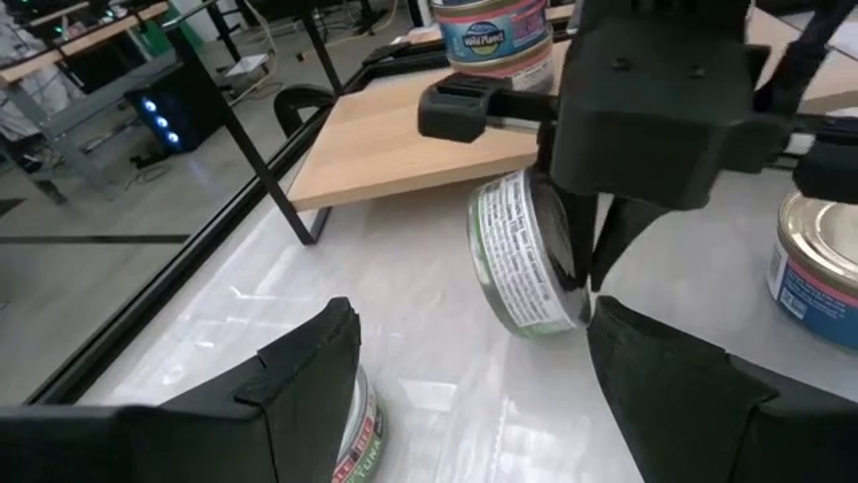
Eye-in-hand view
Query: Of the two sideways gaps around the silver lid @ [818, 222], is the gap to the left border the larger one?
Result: yes
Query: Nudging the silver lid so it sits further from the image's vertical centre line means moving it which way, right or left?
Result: right
